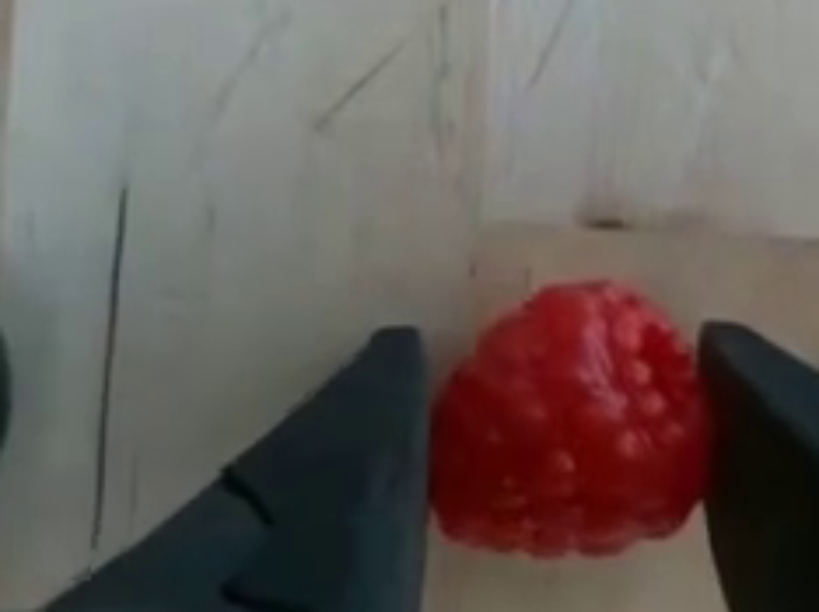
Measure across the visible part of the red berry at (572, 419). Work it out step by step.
Real size ≈ 2.3 cm
Edges: (572, 285), (572, 550)
Apparent size = 550 - 285 = 265 px
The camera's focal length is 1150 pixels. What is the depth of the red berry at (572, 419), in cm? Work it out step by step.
Distance = focal length × real size / apparent size = 1150 × 2.3 / 265 = 10.0 cm
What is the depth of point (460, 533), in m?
0.103
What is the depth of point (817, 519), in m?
0.083
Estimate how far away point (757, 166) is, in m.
0.113
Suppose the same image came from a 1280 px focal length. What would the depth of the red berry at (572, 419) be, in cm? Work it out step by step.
Distance = focal length × real size / apparent size = 1280 × 2.3 / 265 = 11.1 cm
